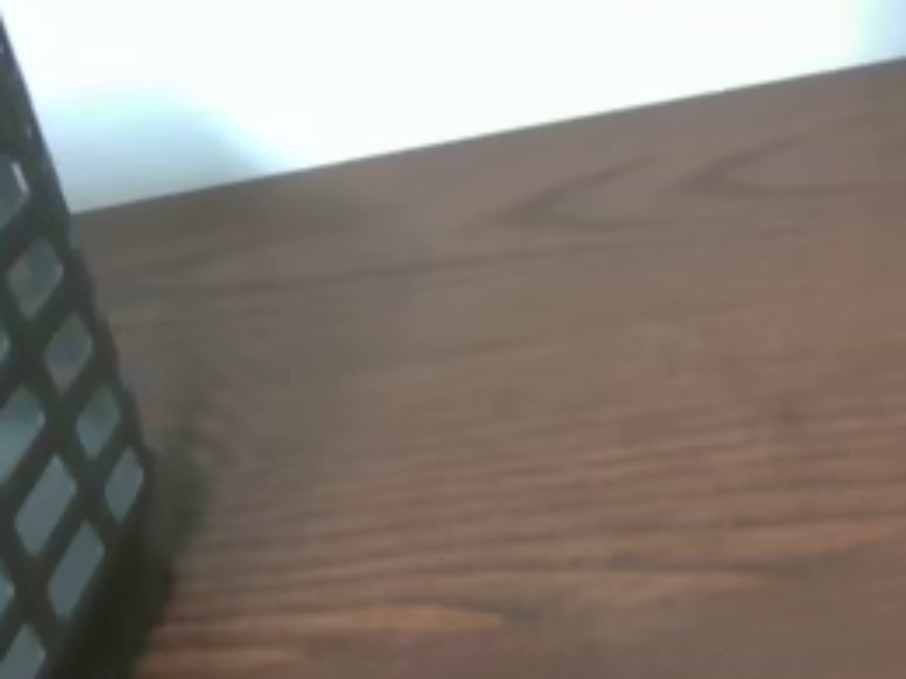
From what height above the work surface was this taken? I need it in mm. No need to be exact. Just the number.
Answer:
239
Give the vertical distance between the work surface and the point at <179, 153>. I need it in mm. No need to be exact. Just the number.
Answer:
19
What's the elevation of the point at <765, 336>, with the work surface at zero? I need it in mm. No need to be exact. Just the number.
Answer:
0
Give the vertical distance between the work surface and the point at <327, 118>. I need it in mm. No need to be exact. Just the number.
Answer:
23
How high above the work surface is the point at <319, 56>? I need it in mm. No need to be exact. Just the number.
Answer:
56
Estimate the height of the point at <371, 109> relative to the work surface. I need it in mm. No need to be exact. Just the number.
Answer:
24
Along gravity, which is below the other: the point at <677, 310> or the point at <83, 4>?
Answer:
point at <677, 310>
